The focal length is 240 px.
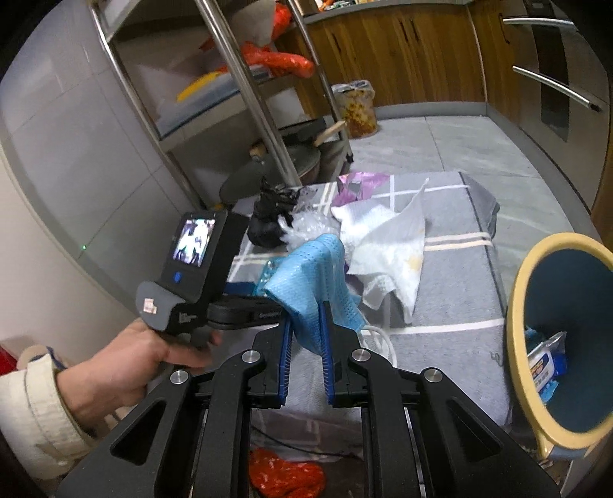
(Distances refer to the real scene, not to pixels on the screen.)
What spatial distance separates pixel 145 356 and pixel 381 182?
0.320 meters

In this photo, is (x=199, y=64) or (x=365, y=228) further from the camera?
(x=199, y=64)

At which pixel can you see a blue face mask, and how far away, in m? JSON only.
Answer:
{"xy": [314, 272], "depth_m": 0.125}

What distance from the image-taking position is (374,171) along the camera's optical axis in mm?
888

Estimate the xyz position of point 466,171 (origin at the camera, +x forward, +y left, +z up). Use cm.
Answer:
(69.7, -59.3, 30.4)

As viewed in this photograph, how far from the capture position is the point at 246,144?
0.925 meters

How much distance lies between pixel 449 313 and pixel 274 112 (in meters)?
1.251

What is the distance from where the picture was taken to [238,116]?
2.823ft

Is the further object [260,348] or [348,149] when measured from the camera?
[348,149]

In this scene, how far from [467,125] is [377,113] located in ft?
1.854

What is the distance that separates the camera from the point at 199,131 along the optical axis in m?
0.454

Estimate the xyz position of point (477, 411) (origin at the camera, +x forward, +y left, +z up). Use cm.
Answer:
(4.3, -5.0, -4.7)

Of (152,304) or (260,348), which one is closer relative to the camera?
(260,348)

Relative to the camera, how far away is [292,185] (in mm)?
516

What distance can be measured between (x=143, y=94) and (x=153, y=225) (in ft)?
1.400

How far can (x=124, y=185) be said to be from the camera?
1.584ft

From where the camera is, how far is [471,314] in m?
0.198

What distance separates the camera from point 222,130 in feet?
2.600
